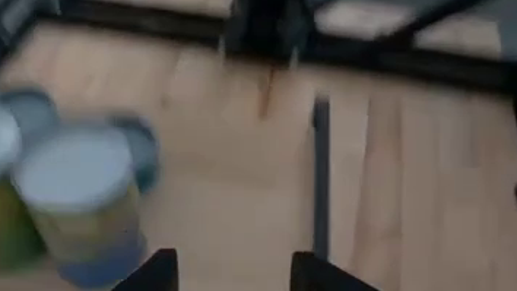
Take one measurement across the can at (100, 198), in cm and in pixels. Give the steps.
True size ~ 6.0 cm
Opposite edges: (39, 230), (134, 181)
Size in the image = sqrt((134 - 39)**2 + (230 - 181)**2) = 107 px
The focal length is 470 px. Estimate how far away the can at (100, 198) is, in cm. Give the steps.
Distance = focal length * true size / size in the image = 470 * 6.0 / 107 = 26.4 cm
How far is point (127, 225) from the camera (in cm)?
27.9
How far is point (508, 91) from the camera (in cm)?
66.4
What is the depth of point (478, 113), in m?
0.649
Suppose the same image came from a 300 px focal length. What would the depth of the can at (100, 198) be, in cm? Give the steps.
Distance = focal length * true size / size in the image = 300 * 6.0 / 107 = 16.8 cm
